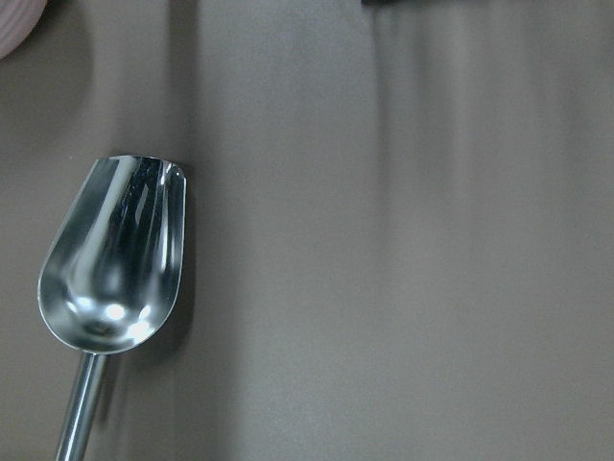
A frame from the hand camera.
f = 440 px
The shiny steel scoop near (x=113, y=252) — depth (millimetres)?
Roughly 275 millimetres.
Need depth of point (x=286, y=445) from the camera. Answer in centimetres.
30.5 centimetres.
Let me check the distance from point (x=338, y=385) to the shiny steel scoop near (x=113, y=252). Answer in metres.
Somewhere around 0.172 metres.
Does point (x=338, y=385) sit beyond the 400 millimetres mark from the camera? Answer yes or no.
no
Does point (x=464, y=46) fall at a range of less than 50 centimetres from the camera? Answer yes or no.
yes
